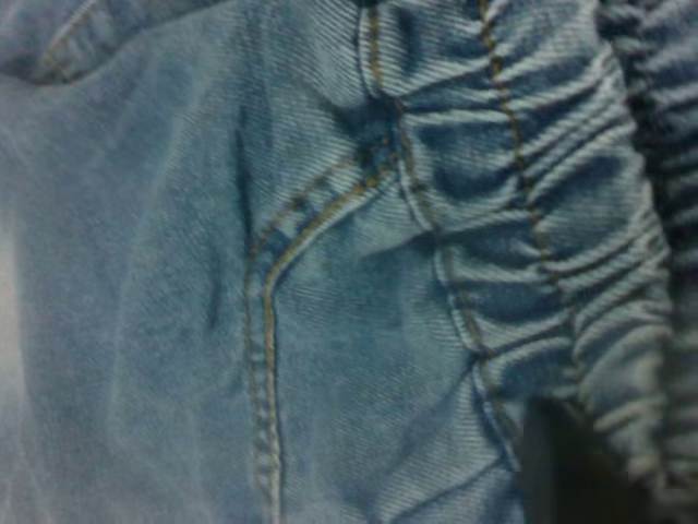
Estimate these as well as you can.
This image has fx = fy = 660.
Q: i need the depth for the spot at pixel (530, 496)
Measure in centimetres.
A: Approximately 12.5 centimetres.
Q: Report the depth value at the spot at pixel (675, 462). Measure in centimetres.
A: Approximately 10.9 centimetres.
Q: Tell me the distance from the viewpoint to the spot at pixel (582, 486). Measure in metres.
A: Approximately 0.093 metres.
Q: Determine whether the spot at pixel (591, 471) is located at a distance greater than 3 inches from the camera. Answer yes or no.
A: Yes.
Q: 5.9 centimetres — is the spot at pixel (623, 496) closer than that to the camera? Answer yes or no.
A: No.
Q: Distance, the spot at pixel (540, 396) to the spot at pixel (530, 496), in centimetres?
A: Approximately 1.9 centimetres.
